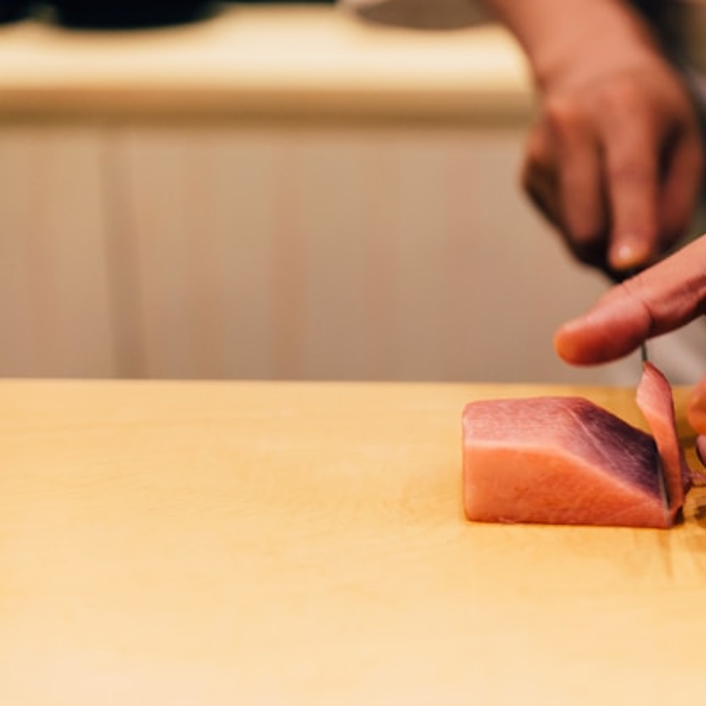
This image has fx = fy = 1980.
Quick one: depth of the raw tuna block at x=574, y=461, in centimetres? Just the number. 72.1
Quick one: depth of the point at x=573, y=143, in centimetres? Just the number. 92.9
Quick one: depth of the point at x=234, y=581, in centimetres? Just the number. 68.3
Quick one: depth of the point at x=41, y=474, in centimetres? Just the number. 76.4
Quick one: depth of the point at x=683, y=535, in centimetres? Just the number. 72.1
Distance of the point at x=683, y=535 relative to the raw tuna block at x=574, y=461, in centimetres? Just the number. 4.8
